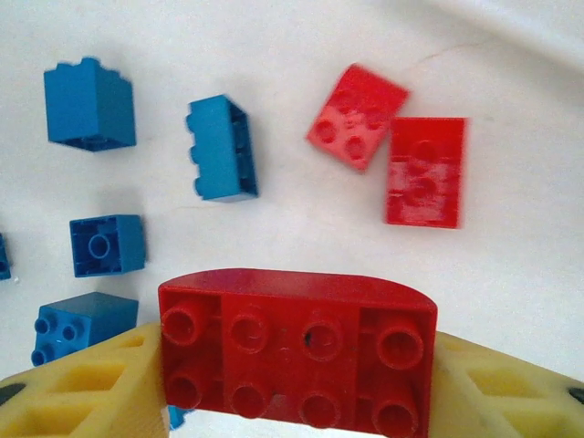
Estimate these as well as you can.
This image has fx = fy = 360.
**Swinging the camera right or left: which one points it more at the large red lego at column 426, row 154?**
right

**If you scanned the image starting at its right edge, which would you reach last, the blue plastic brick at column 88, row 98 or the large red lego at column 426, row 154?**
the blue plastic brick

